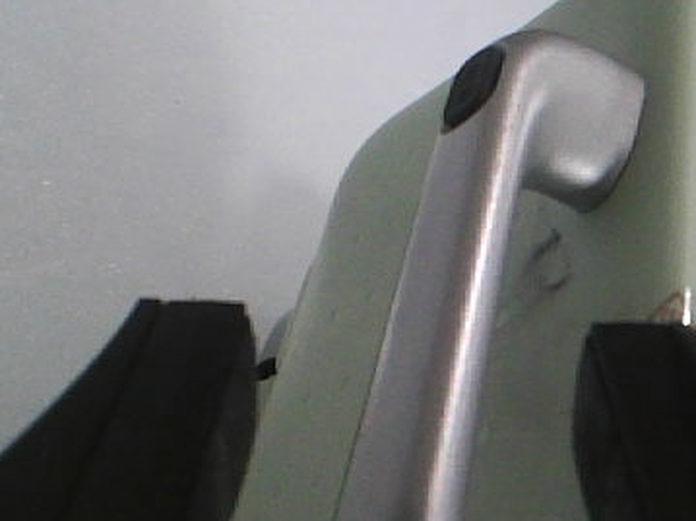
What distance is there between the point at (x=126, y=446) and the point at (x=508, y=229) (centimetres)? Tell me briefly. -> Roughly 10.5cm in a straight line.
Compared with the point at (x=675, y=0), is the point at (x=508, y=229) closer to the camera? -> Yes
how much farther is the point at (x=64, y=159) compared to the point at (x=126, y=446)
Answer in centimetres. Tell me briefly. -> Close to 28.3cm.
